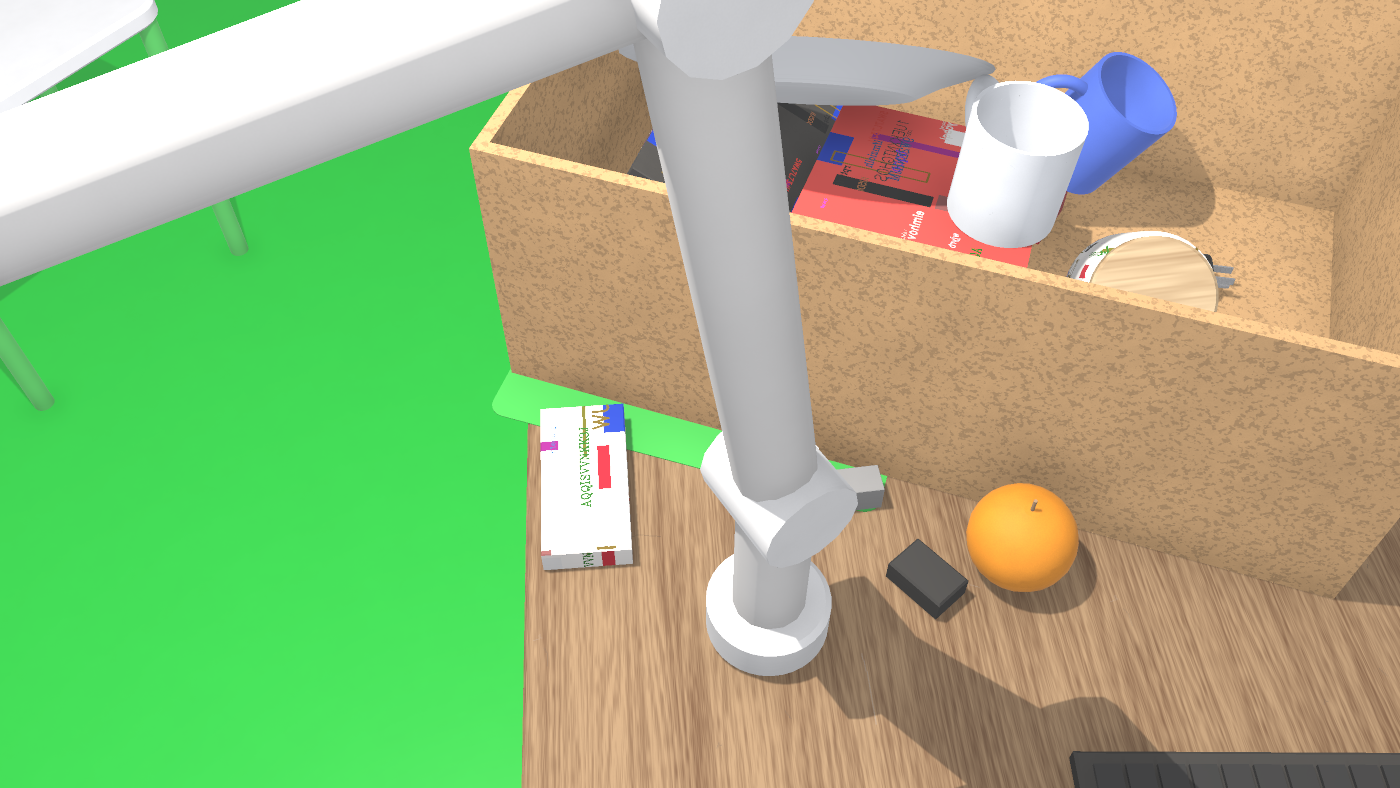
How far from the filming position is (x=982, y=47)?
1.041m

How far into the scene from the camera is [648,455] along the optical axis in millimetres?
892

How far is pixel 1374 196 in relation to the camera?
93.8 cm

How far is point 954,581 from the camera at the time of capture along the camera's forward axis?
80.4 cm

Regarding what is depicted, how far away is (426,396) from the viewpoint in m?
1.794

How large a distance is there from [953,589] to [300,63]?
569 millimetres

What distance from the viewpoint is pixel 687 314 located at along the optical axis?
819 millimetres

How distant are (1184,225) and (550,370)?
0.549 metres

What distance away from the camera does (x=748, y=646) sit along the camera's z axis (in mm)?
759

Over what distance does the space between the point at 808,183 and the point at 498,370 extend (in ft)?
3.383

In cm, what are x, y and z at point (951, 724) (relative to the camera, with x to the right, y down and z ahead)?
(15.7, 20.6, 76.3)

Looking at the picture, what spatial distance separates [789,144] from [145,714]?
107.1 centimetres

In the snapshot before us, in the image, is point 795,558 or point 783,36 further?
point 795,558

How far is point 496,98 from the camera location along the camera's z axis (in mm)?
2228

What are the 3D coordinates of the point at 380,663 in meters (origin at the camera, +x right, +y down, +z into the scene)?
(-0.398, 0.336, 1.527)

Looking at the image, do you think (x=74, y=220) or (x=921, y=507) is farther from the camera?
(x=921, y=507)

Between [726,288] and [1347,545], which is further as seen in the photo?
[1347,545]
